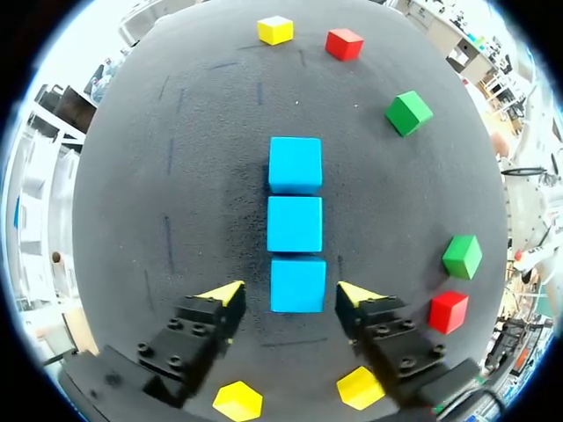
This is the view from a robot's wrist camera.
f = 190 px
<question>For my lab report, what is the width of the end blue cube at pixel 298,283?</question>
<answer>roughly 0.030 metres</answer>
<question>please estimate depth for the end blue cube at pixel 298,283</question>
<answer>roughly 0.095 metres</answer>
